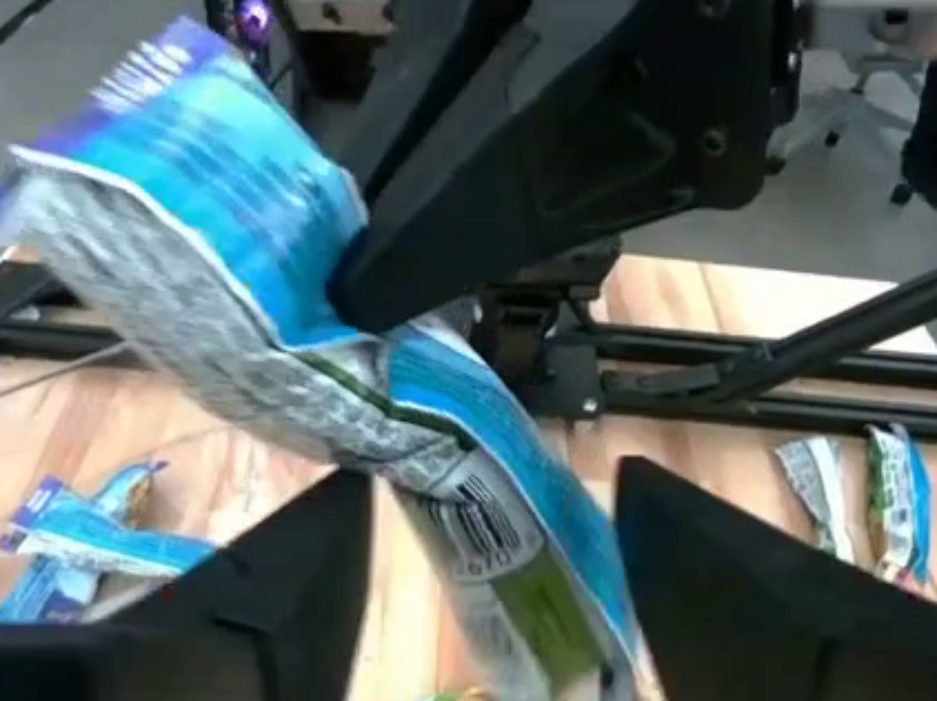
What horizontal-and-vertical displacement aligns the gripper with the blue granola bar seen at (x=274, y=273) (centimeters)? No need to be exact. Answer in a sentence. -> Jog 3 cm left and 4 cm up.
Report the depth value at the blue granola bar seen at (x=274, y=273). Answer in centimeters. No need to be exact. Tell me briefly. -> 9 cm from the camera.
